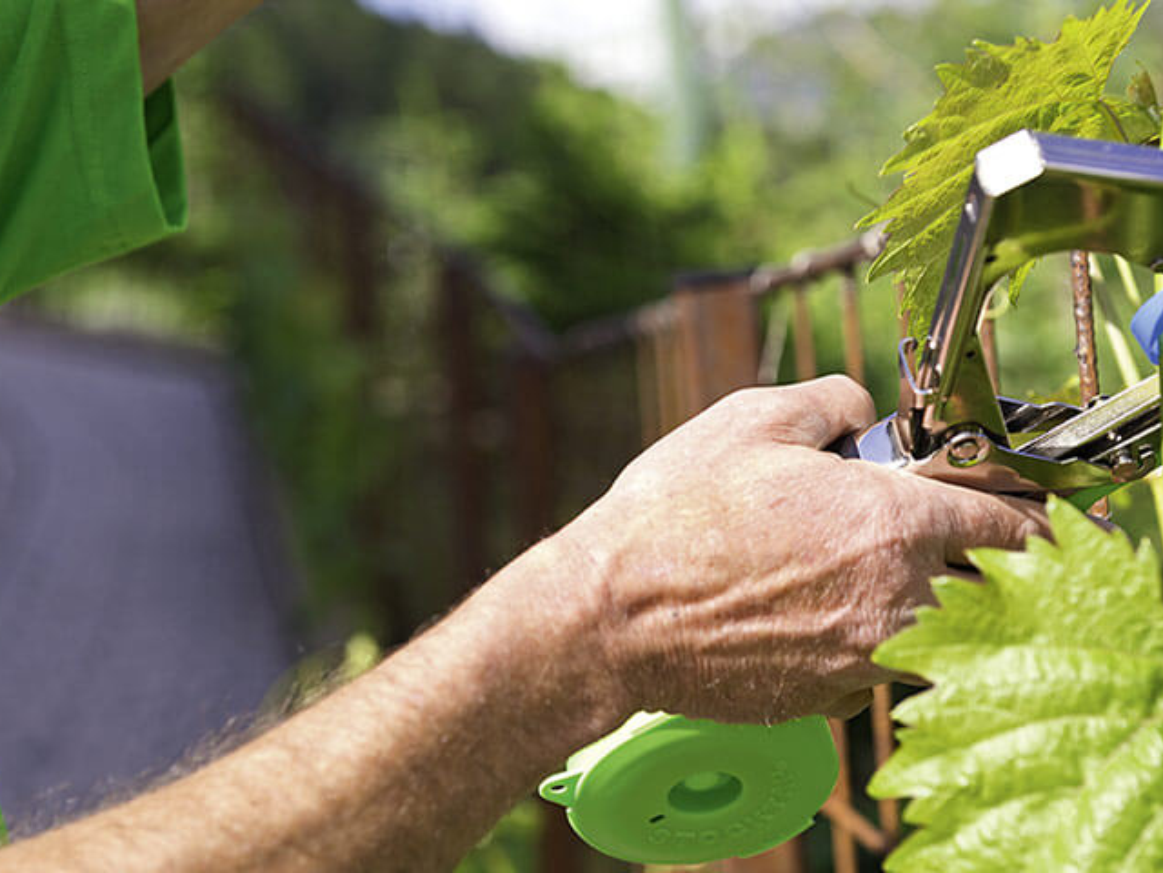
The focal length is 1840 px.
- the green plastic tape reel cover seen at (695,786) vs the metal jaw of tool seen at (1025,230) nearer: metal jaw of tool
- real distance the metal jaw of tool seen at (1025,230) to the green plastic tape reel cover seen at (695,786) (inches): 9.6
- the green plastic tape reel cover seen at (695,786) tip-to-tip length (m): 0.096
